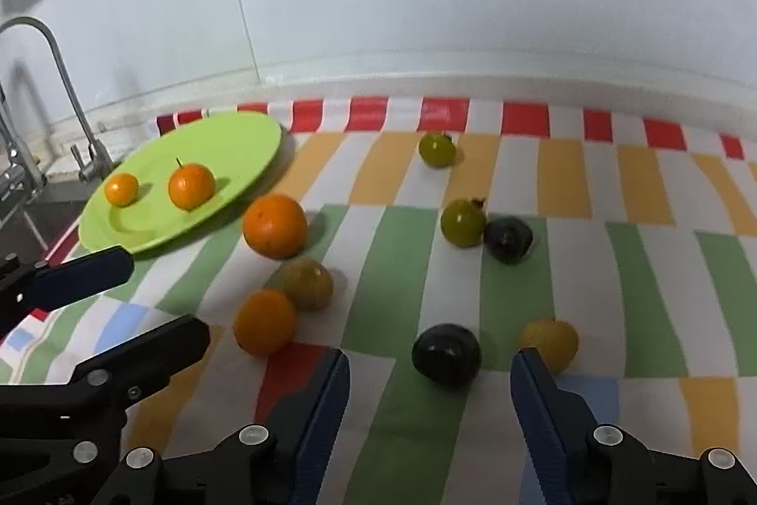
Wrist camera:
> Is the gripper opening of 6 cm wide enough to fit around the green fruit @ (462, 219)?
Yes
> Is the green fruit @ (462, 219) on the right-hand or left-hand side of the striped cloth @ (728, 319) in this picture?
Left
> quick one: in the image, would the striped cloth @ (728, 319) go down or up to get to the lime green plate @ (235, 144)?
Up
> Going by the photo, to move the faucet @ (96, 168) to where the striped cloth @ (728, 319) is, would you go right or left?
Right
> Taking the lime green plate @ (235, 144) as the fixed target, in which direction, right or left, must the faucet @ (96, 168) travel within the frame?
Right
> Measured from the camera, is the lime green plate @ (235, 144) farther or closer than the green fruit @ (462, 219)?
Farther
